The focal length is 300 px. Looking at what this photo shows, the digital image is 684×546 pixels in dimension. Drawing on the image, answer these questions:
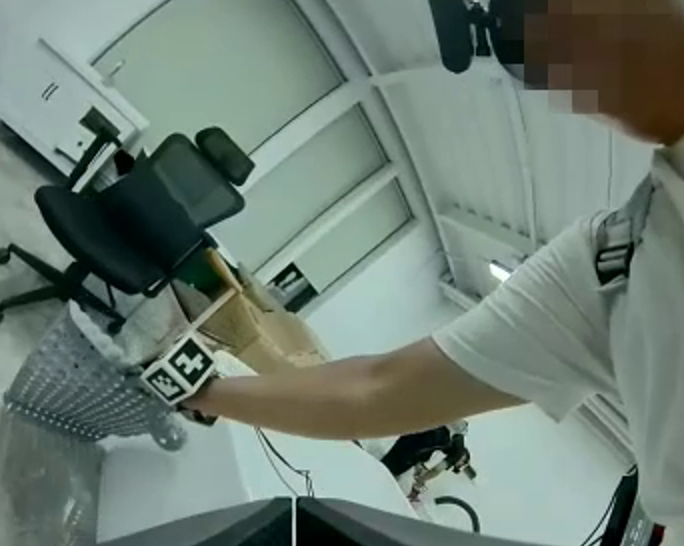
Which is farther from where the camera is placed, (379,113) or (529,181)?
(379,113)

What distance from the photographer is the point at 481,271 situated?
4.047m

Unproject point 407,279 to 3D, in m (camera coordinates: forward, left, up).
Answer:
(4.297, -0.906, -0.069)

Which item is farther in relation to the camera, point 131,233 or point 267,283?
point 267,283

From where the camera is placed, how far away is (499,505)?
2505 millimetres

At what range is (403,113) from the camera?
3204mm

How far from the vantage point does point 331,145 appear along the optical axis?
3325 mm

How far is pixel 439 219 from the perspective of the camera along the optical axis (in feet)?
12.812

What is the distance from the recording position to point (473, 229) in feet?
11.105

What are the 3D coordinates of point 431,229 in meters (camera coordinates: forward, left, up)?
(4.177, -1.191, 0.610)

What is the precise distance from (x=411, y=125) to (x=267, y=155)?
5.092 feet

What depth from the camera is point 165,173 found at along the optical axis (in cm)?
134.9

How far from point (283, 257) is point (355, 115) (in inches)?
69.21

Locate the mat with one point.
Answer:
(81, 389)

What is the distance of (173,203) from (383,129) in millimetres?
2728

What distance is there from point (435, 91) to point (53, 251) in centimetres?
314.3

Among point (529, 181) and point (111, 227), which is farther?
point (529, 181)

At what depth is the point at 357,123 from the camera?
3.368 meters
